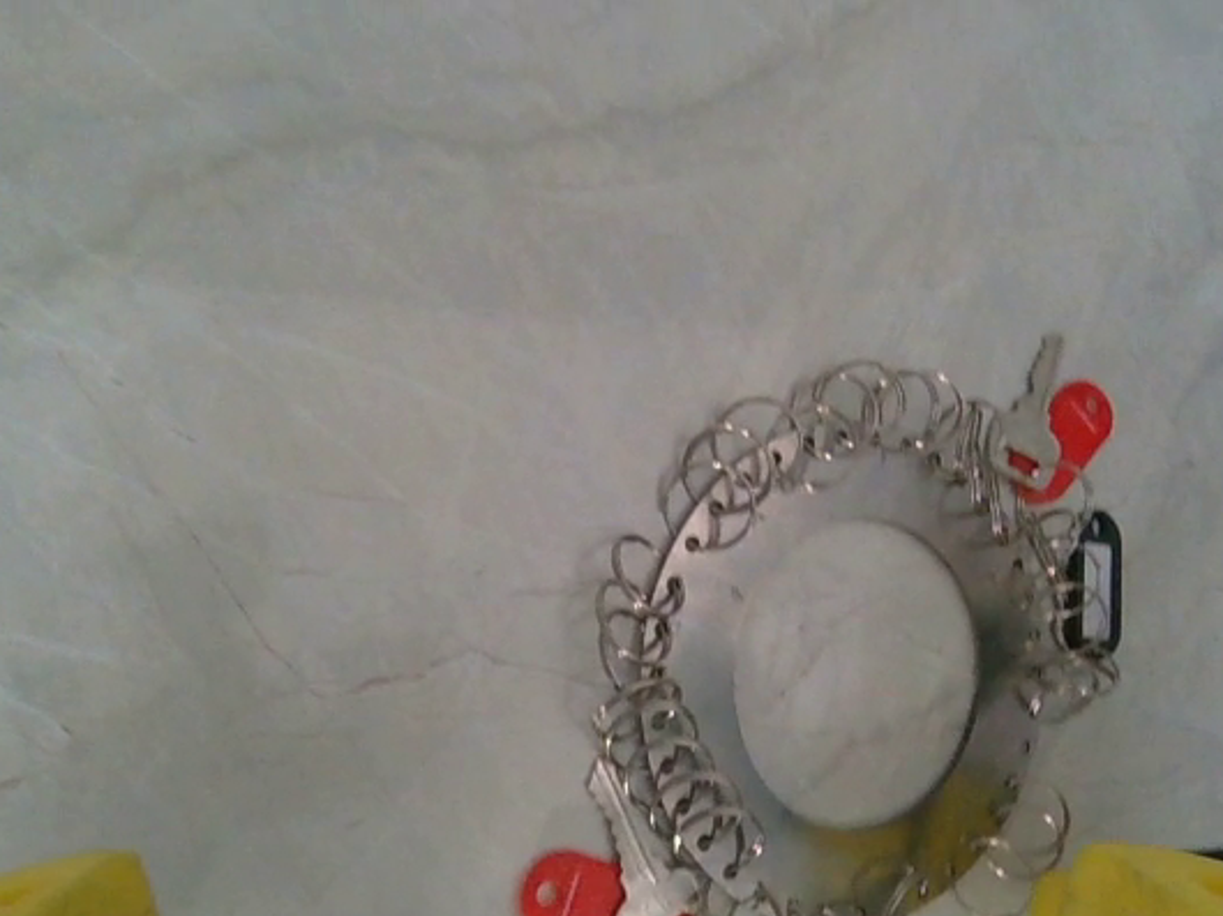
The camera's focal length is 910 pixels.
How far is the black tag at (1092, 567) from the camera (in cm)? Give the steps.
True size: about 4.2 cm
Endpoints: (1092, 515), (1092, 644)
Size in pixels = 644 - 515 = 129 px
Depth = focal length * true size / size in pixels = 910 * 4.2 / 129 = 29.6 cm
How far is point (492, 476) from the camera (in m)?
0.211
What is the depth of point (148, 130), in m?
0.183
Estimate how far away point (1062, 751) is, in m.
0.285
